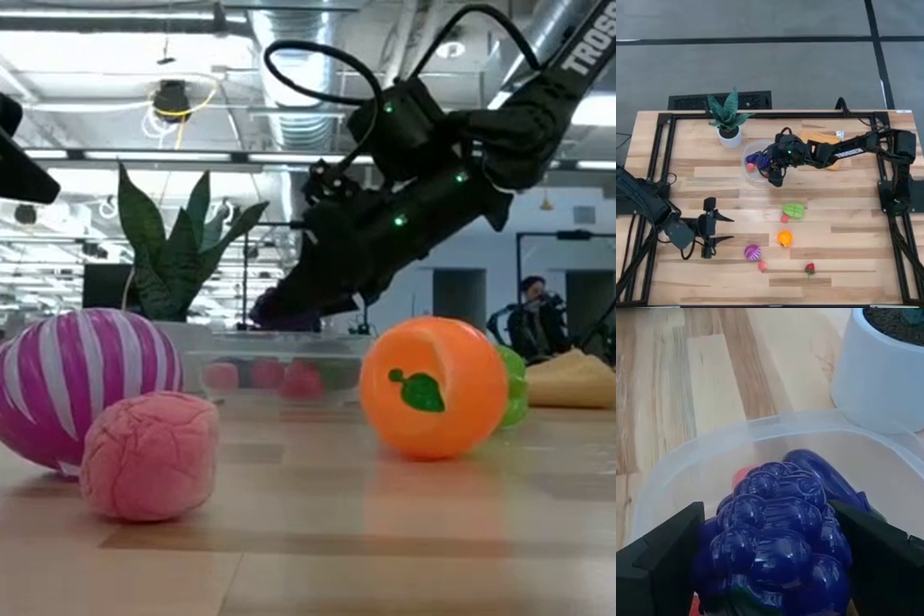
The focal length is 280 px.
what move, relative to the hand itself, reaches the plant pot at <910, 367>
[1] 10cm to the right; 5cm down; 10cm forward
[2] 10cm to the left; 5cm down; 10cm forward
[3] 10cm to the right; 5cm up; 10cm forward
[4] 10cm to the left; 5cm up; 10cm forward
[3] 10cm to the right; 5cm up; 10cm forward
